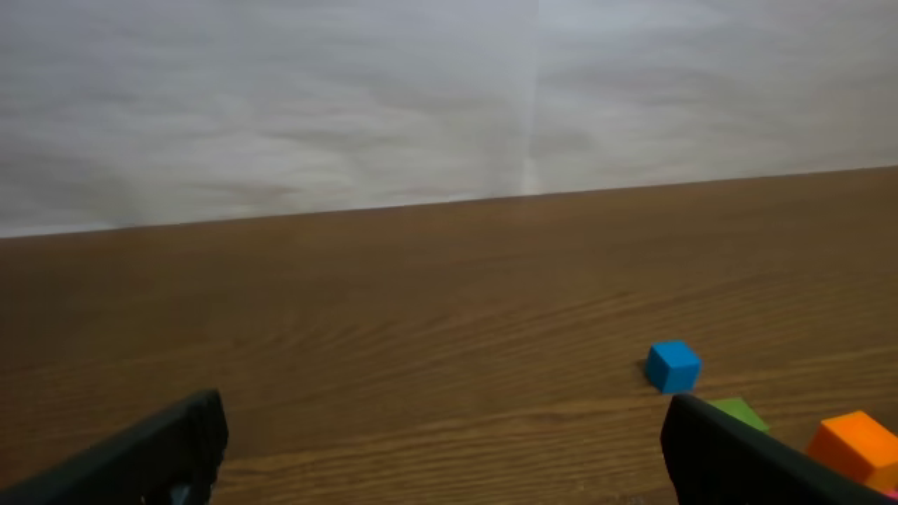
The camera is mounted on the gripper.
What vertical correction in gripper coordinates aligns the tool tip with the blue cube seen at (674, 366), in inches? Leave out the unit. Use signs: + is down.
5.7

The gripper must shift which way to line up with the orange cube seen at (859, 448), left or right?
right

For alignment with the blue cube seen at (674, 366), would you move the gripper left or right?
right

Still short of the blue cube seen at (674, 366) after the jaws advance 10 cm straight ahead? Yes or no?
yes

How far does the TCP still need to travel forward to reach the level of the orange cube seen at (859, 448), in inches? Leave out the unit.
4.1

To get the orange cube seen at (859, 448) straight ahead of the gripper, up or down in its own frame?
down

